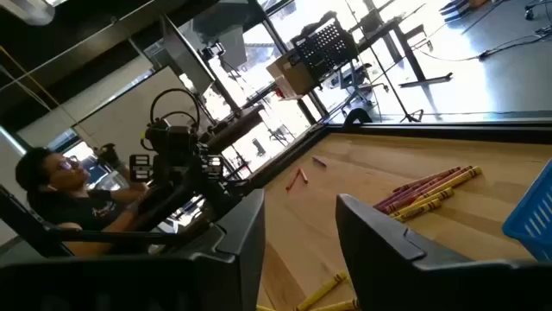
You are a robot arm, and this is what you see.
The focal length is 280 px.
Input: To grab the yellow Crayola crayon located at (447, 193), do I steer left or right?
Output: right
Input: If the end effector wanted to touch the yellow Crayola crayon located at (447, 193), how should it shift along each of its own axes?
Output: right by 19.2 cm / down by 10.7 cm / forward by 20.9 cm
